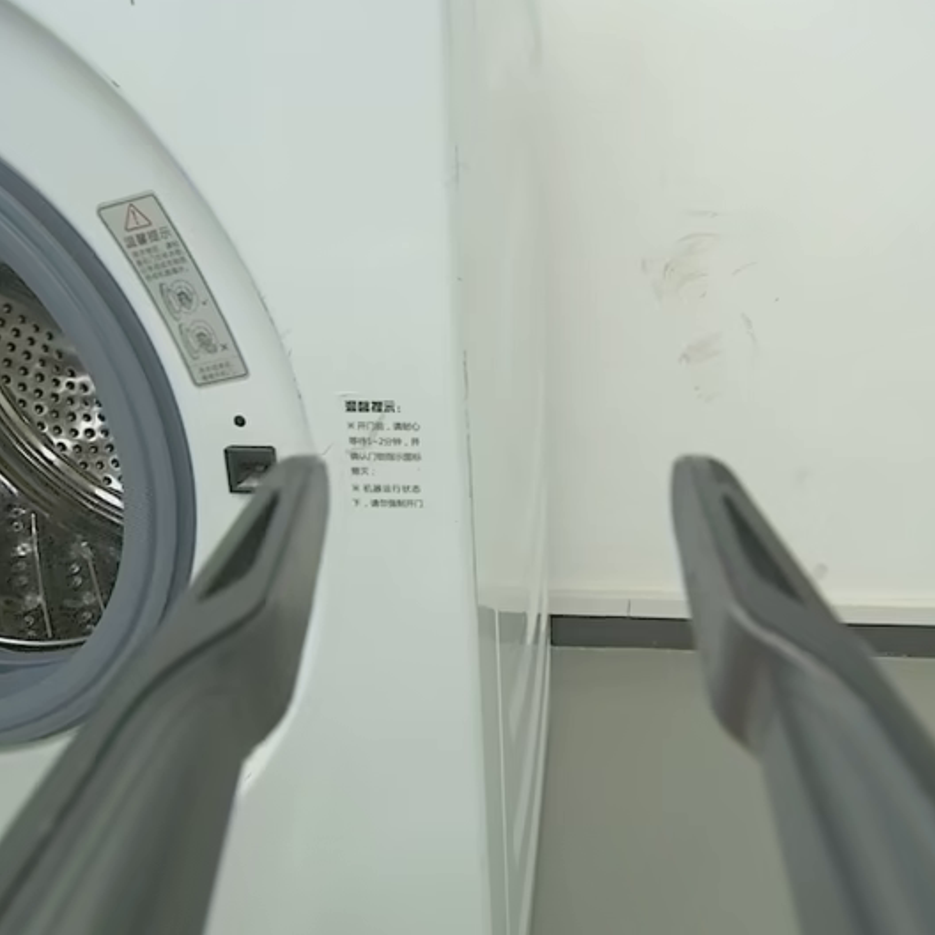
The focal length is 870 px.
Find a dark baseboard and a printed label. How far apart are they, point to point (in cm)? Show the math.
Dark baseboard: at (583, 631), depth ≈ 108.6 cm
Printed label: at (133, 218), depth ≈ 35.3 cm
Gap in the image plane ≈ 42.4 cm
Depth gap = 108.6 − 35.3 = 73.3 cm
Distance = √(gap in the image plane² + depth gap²) = √(42.4² + 73.3²) = 84.7 cm
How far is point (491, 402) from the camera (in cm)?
41.4
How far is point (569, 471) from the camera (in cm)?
102.6
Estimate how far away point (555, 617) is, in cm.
108.7
